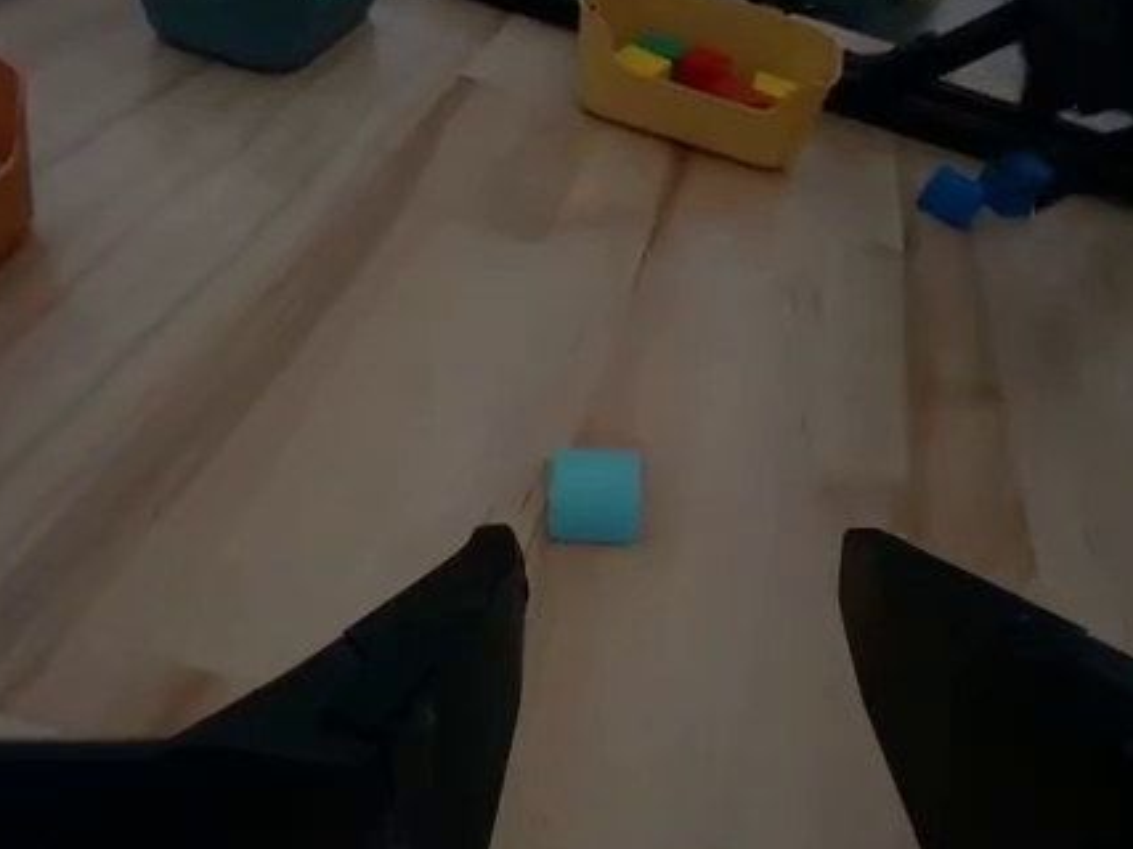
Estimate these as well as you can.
10 millimetres wide hole, the light blue block at x=595, y=500 pass or not
Format: JSON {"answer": false}
Can you see whether the yellow cube at x=638, y=59 or the light blue block at x=595, y=500 is farther from the camera? Format: JSON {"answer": "yellow cube"}
